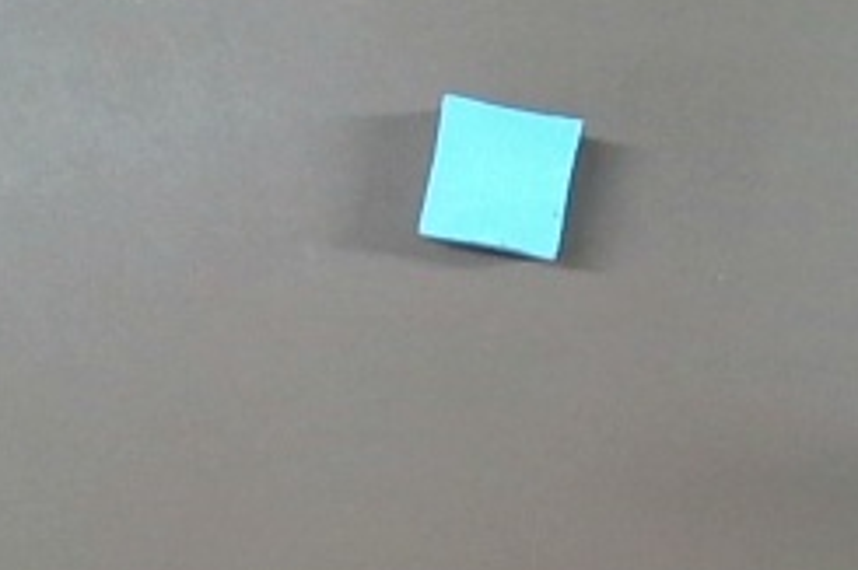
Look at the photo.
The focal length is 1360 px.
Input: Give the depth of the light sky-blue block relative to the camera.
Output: 22 in
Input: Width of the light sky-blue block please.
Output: 2 in
